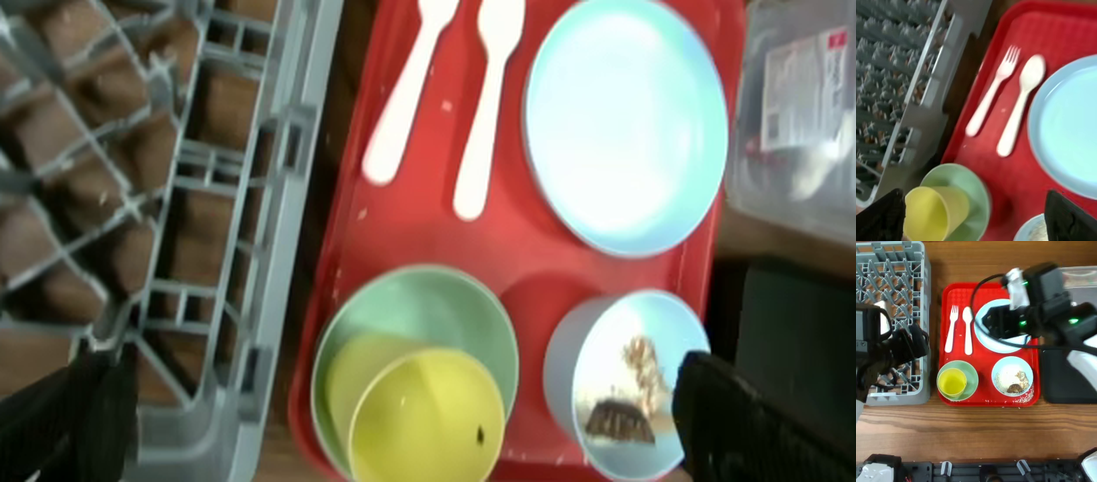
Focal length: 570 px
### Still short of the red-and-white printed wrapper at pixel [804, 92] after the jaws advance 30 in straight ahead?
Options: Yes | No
No

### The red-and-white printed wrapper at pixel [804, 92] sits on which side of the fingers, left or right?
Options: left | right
right

